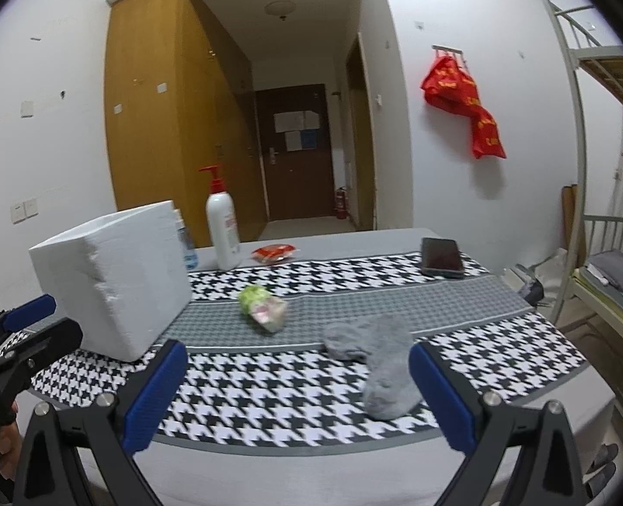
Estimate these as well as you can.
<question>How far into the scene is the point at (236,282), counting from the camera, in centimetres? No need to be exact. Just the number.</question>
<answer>44</answer>
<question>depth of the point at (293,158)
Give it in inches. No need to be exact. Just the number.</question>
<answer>149</answer>
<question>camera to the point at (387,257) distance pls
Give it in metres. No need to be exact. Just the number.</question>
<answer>0.49</answer>
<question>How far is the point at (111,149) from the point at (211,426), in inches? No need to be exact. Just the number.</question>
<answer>74</answer>
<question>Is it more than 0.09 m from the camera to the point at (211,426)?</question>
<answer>yes</answer>
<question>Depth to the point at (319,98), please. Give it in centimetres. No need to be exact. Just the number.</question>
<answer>346</answer>
